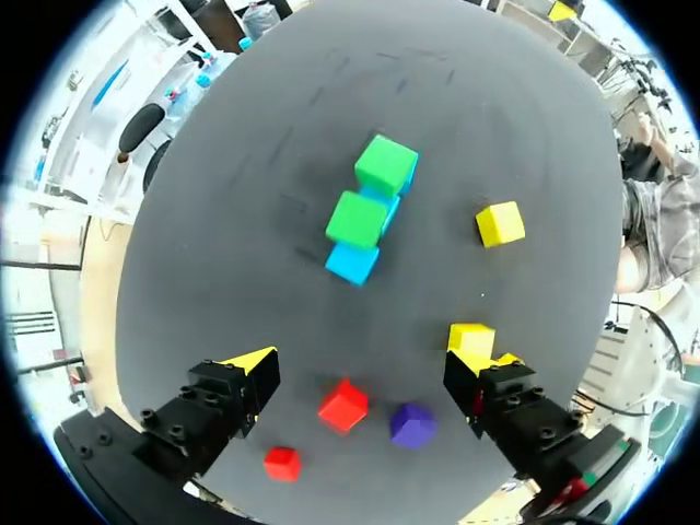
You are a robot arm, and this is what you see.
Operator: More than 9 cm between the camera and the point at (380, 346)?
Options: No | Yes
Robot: Yes
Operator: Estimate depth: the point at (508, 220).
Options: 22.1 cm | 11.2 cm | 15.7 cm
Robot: 15.7 cm
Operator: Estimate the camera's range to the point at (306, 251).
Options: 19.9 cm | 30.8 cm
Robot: 19.9 cm
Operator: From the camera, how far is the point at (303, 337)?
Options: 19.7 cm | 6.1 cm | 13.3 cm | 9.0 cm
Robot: 19.7 cm
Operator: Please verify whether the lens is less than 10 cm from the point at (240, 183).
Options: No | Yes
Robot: No
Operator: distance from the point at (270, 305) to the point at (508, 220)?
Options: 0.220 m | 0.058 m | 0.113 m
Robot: 0.220 m
